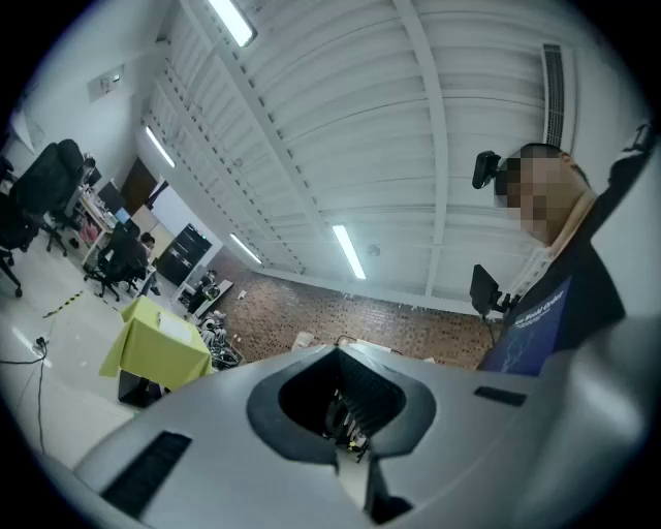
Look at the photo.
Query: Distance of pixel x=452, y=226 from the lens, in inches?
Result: Roughly 66.3 in
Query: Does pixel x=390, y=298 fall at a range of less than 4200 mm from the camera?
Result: Yes
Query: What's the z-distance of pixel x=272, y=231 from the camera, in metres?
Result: Roughly 3.431 m
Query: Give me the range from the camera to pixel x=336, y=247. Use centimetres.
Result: Roughly 292.6 cm
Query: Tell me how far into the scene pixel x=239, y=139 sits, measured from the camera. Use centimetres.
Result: Roughly 175.3 cm
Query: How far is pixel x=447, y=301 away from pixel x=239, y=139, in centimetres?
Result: Roughly 438.2 cm
